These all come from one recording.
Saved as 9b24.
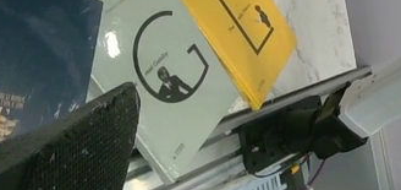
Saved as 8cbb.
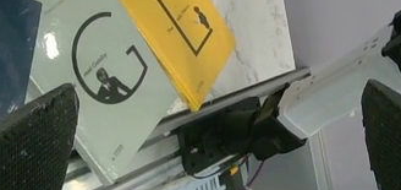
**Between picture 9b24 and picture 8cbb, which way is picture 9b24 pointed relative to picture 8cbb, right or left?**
left

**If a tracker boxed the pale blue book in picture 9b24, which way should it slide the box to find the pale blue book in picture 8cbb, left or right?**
left

